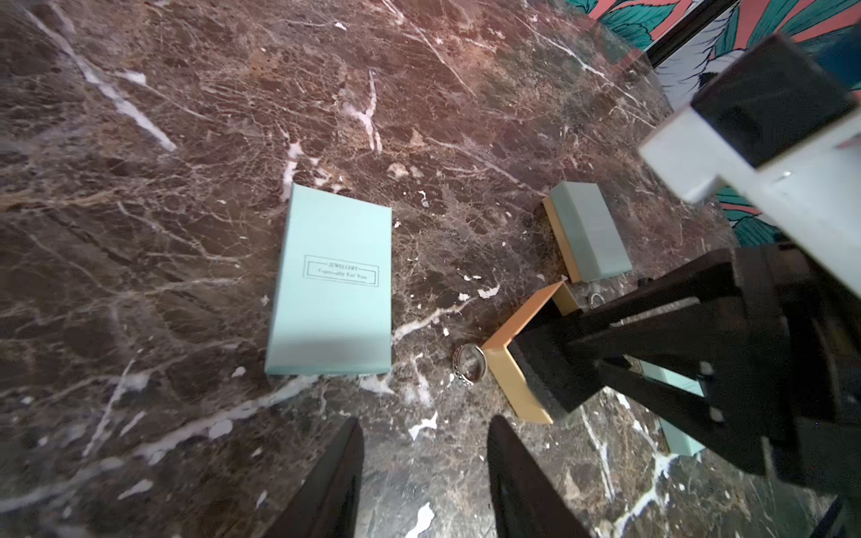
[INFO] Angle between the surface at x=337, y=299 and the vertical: 89°
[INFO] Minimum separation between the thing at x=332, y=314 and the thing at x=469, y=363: 0.056 m
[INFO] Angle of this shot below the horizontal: 55°
